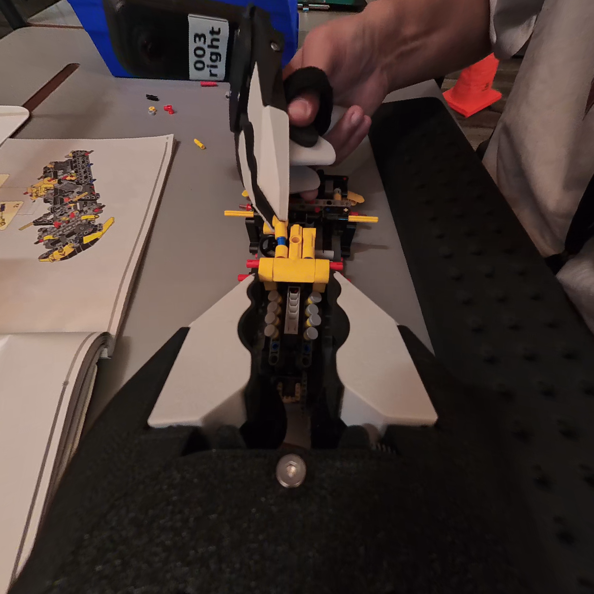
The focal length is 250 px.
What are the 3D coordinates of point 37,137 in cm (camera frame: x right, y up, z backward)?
(-31.5, 19.4, -30.3)

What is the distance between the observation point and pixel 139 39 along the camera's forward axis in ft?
0.542

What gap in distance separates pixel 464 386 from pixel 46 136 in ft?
1.663

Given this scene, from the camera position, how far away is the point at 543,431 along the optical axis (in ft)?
0.466

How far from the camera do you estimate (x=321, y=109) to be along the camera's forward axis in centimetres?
16.8

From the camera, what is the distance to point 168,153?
290mm

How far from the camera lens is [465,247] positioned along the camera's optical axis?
207 millimetres

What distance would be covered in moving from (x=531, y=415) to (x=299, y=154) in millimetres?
212

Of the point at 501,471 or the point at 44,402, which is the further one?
the point at 44,402

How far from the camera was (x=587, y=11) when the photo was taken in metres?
0.173

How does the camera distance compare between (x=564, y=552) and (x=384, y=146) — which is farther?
(x=384, y=146)

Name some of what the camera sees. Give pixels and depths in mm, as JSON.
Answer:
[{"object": "blue bin", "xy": [96, 35], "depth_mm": 342}, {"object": "lego car", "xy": [294, 324], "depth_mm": 146}]

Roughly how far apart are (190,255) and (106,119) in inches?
10.53

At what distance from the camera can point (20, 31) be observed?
1.517 ft

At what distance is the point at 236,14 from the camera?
0.185m

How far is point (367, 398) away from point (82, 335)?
0.188 metres

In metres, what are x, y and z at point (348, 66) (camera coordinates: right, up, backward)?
(0.038, 0.172, -0.186)

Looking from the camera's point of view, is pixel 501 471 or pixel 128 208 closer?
pixel 501 471
